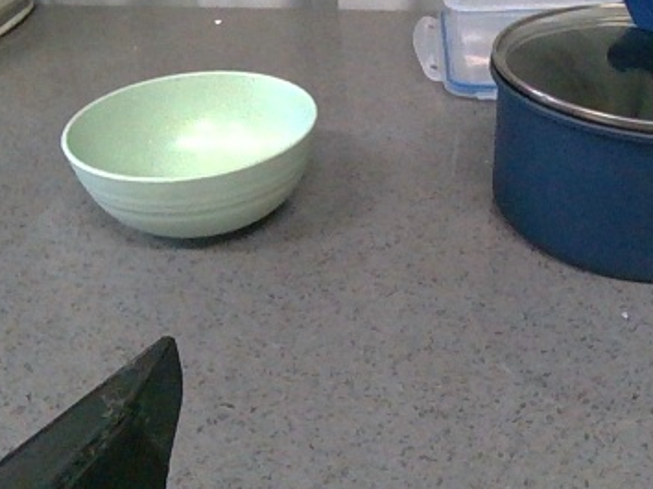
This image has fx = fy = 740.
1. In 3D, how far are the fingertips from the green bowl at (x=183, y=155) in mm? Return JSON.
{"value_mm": 374}
